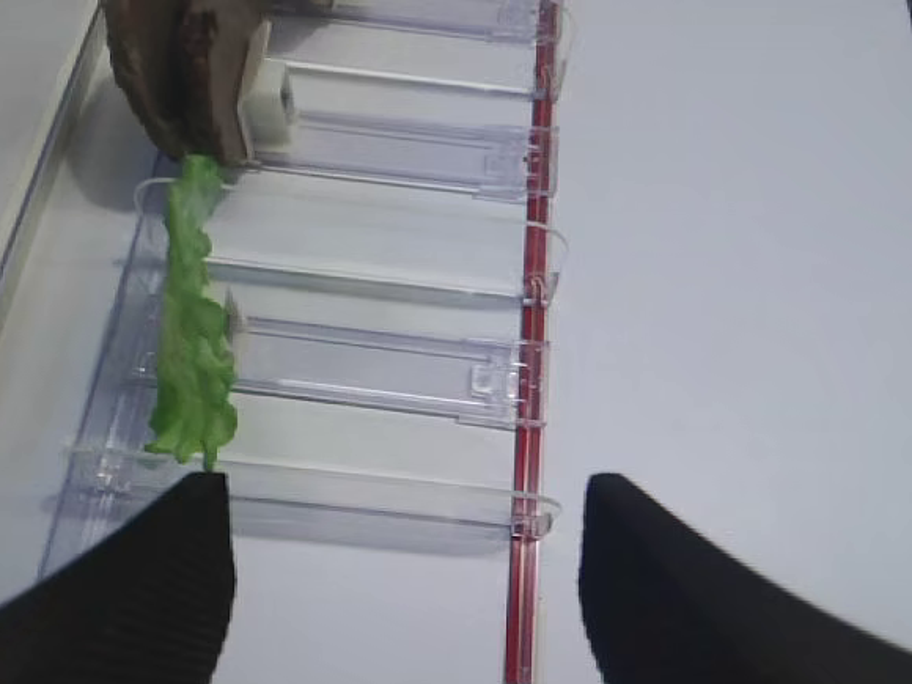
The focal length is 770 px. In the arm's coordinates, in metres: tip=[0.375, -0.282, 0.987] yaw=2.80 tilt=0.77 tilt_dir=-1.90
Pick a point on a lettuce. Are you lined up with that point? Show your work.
Lettuce: pixel (194, 417)
Spot straight below the gripper: (415, 604)
Offset right in the image: about -0.074 m
Offset up in the image: about 0.055 m
Image right, in the arm's axes = (cos(yaw), sin(yaw)) = (cos(2.80), sin(2.80)) = (-0.942, 0.335)
Image up, in the arm's axes = (-sin(yaw), cos(yaw)) = (-0.335, -0.942)
Move = offset right * image right + offset up * image up = -0.074 * (-0.942, 0.335) + 0.055 * (-0.335, -0.942) = (0.051, -0.077) m
Target = tip + move = (0.375, -0.282) + (0.051, -0.077) = (0.426, -0.359) m
Length of the move = sqrt(0.051^2 + (-0.077)^2) = 0.092 m
Lined up (within 0.02 m)? 0.092 >= 0.02, so no
